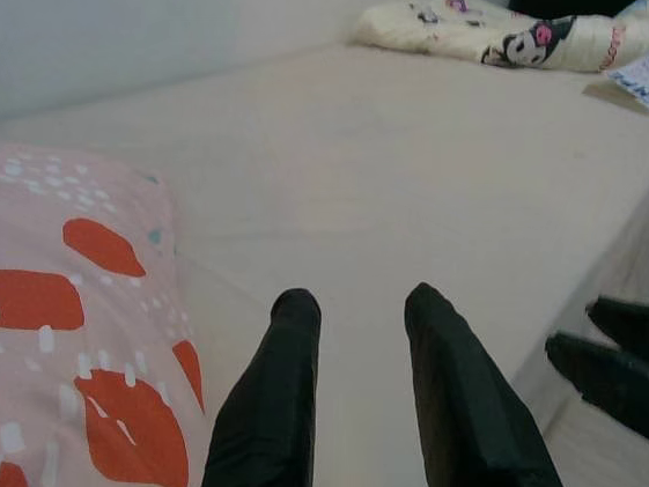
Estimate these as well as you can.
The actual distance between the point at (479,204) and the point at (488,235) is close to 6.8cm.
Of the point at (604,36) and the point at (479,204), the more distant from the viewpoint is the point at (604,36).
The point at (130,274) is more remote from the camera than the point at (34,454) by 14.1cm.
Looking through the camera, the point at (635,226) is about 63.1cm away.
